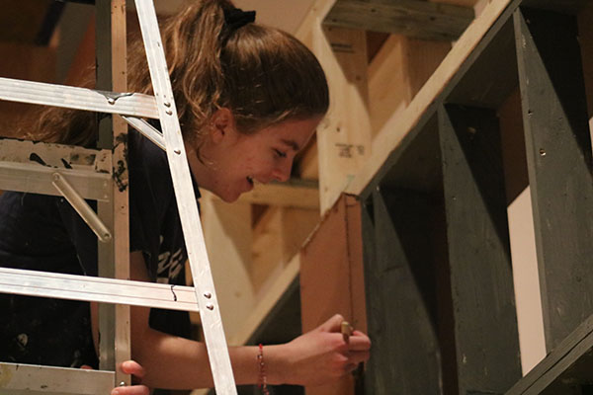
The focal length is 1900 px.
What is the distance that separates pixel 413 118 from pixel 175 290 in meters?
1.94

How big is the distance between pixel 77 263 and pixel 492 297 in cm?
93

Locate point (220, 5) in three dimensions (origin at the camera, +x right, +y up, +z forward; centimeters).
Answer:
(-16, 41, 407)

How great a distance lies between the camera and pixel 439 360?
4.47 m

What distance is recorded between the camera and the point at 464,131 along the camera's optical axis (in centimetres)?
413

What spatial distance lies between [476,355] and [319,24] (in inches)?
64.5

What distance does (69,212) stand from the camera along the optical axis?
322 cm

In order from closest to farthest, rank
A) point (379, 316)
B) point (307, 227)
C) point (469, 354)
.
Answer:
point (469, 354)
point (379, 316)
point (307, 227)

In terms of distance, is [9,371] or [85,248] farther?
[85,248]

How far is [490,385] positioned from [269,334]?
2.14m

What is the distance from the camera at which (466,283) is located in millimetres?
3908

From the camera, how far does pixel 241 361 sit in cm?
387

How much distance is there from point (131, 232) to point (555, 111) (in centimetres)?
83

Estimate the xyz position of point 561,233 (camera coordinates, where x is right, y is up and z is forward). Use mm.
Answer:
(471, -64, 3373)

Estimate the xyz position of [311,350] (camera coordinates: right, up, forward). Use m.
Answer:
(0.03, -0.33, 4.09)

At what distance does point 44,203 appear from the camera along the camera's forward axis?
3390mm

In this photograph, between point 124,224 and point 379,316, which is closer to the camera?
point 124,224

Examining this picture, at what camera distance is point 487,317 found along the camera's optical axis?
3874 mm

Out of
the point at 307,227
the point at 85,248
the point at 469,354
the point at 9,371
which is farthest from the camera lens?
the point at 307,227

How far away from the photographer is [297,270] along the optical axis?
5380 millimetres

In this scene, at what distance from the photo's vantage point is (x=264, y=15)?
649 centimetres

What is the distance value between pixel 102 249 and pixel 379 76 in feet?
13.3

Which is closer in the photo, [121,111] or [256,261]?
[121,111]
